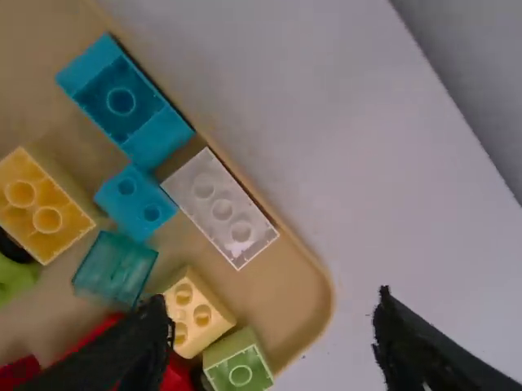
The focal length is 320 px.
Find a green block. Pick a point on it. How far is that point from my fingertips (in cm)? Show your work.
Where the fingertips would meet: pixel (269, 313), depth ≈ 9.5 cm
Green block: pixel (239, 363), depth ≈ 18.2 cm
Ahead = object depth - fingertip depth = 18.2 - 9.5 = 8.7 cm
Right of the fingertips ≈ -1.7 cm
Down from the fingertips ≈ 6.1 cm
Straight-line distance = √(ahead² + right² + down²) = √(8.7² + (-1.7)² + 6.1²) = 10.8 cm
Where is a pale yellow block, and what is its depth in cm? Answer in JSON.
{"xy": [196, 313], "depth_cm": 17.6}
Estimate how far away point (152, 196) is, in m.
0.153
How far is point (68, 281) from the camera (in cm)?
17.8
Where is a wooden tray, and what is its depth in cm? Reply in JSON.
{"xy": [314, 327], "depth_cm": 20.7}
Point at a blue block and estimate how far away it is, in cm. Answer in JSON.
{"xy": [127, 106], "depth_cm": 15.3}
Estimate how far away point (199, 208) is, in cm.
17.3
